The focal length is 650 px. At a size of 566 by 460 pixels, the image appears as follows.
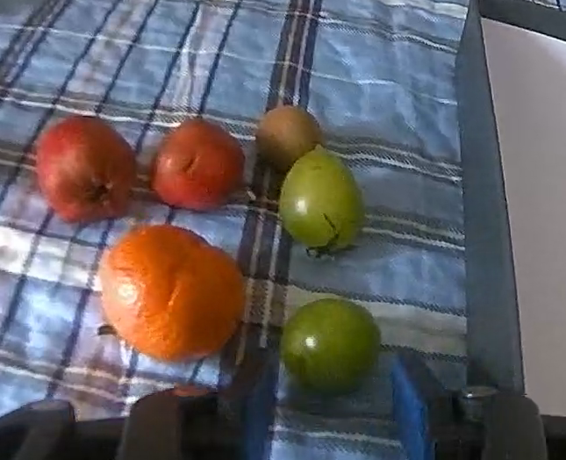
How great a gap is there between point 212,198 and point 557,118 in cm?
16.6

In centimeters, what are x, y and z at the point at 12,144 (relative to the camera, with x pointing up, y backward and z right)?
(3.2, -23.3, -10.3)

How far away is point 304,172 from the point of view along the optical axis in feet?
0.682

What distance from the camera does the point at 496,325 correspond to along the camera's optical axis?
0.526 feet

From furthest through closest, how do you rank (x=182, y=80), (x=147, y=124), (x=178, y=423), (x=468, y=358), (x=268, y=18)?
(x=268, y=18) → (x=182, y=80) → (x=147, y=124) → (x=468, y=358) → (x=178, y=423)

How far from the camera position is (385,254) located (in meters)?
0.216

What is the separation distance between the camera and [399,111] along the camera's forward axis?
0.271m

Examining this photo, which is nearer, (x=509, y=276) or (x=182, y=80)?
(x=509, y=276)

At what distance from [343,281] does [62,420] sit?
13.3 cm

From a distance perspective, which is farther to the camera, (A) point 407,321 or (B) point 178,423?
(A) point 407,321

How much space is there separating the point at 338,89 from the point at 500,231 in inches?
5.07

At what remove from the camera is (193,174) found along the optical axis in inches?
8.11

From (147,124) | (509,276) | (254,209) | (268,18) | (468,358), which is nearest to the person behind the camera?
(509,276)

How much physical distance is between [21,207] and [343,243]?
11.0 centimetres

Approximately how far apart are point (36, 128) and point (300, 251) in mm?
115

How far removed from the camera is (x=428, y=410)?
9.9 cm

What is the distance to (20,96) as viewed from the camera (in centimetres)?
25.2

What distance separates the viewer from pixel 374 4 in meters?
0.334

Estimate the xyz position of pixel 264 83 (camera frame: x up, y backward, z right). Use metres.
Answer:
(0.062, -0.271, -0.008)

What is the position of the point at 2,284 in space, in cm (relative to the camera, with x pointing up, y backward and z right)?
(-1.8, -19.1, -8.8)

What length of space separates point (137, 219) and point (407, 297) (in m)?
0.093

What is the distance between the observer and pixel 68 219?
0.679ft
